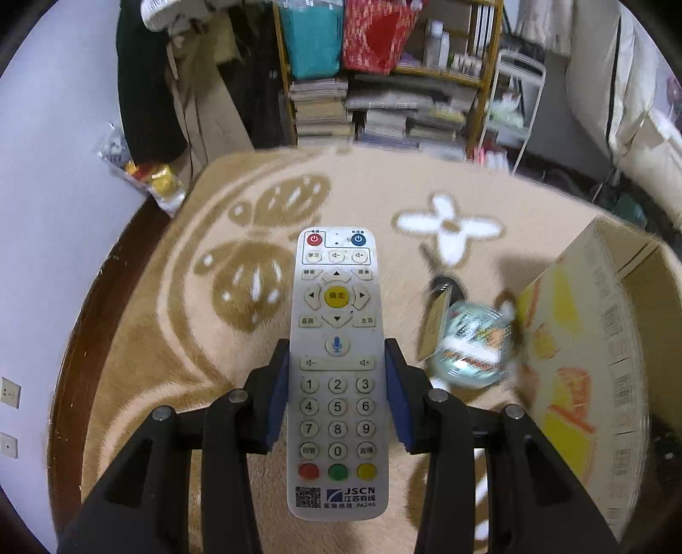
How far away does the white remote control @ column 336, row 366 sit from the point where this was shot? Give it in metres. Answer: 0.108m, roughly.
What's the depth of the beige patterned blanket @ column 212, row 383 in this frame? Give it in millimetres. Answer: 179mm from the camera.
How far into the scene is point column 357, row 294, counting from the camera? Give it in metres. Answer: About 0.125m.
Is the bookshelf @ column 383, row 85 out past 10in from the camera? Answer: Yes.
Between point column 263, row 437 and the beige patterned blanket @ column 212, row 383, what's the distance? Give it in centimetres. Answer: ~14.5cm
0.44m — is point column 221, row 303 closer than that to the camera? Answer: Yes.
